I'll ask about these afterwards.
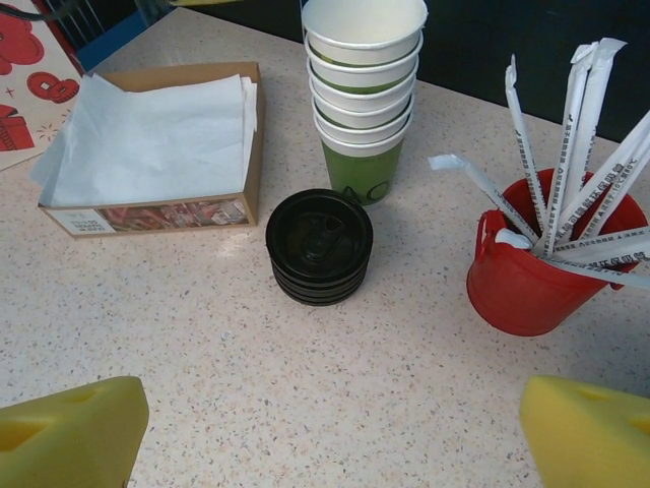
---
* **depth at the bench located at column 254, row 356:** 14.0 inches
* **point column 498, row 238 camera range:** 7.5 inches
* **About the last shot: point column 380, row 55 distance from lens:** 10.5 inches
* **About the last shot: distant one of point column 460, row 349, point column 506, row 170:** Point column 506, row 170
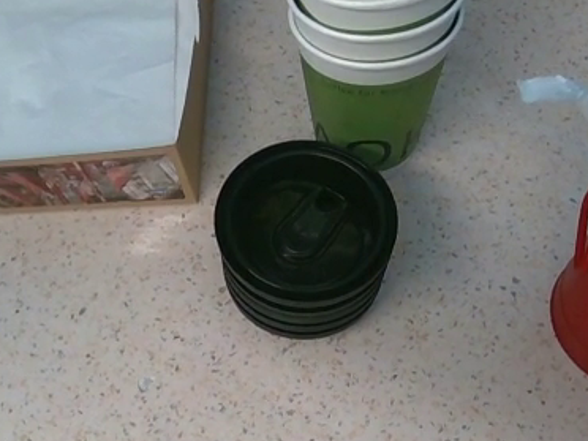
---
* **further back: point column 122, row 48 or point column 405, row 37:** Point column 122, row 48
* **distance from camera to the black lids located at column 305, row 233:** 12.7 inches
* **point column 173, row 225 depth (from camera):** 15.6 inches
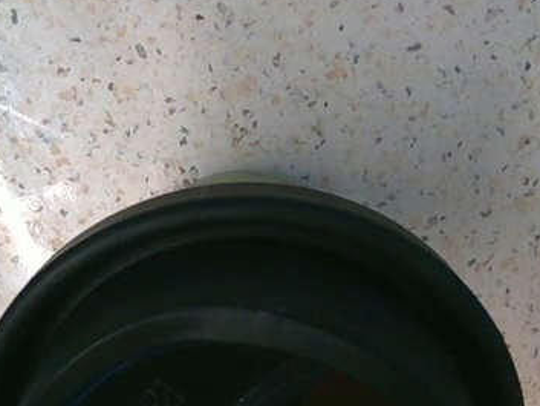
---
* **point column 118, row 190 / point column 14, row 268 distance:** 1.8 inches
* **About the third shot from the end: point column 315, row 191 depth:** 13.9 inches
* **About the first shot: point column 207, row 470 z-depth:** 12.2 inches
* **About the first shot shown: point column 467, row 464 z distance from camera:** 11.9 inches
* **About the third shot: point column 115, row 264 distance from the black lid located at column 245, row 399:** 1.0 inches
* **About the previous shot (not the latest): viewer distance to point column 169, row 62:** 17.3 inches
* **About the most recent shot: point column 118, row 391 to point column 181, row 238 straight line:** 0.8 inches
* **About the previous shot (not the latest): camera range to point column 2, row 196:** 15.4 inches
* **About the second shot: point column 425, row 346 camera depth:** 13.4 inches
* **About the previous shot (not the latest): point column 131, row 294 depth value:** 14.6 inches
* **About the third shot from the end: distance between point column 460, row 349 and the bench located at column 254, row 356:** 7.2 inches
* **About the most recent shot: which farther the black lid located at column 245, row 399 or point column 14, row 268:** Point column 14, row 268
